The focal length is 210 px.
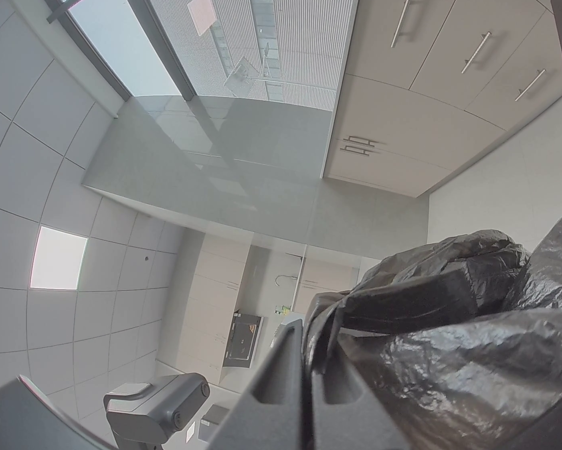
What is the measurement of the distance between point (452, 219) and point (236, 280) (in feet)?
8.408

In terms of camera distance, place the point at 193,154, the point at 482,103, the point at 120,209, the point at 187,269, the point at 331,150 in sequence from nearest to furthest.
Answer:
1. the point at 482,103
2. the point at 331,150
3. the point at 193,154
4. the point at 120,209
5. the point at 187,269

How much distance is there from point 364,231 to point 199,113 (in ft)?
5.000

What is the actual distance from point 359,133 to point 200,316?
2.949 metres

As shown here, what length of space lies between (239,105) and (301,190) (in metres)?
0.869

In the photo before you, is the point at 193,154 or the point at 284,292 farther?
the point at 284,292

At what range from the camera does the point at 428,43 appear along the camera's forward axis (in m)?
0.346

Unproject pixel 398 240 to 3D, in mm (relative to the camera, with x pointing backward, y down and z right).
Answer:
(-1185, 106, 734)

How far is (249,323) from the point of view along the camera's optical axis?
2.812 meters

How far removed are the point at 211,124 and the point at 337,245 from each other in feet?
4.161

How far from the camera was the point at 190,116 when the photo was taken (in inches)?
59.02

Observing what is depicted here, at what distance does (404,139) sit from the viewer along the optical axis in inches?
29.61

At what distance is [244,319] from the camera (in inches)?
110.47

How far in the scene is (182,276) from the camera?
308.1cm

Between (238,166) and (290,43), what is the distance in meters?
0.827

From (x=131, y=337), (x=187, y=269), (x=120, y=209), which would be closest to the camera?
(x=120, y=209)

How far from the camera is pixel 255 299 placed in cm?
292.8

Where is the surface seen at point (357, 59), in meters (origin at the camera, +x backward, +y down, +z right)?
(-0.486, -0.492, 0.219)

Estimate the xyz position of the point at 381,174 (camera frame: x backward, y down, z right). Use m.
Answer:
(-1.085, -0.289, 0.570)

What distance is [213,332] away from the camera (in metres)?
2.681

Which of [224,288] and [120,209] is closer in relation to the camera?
[120,209]

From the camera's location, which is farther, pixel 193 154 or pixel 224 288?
pixel 224 288

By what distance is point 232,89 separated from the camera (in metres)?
1.418
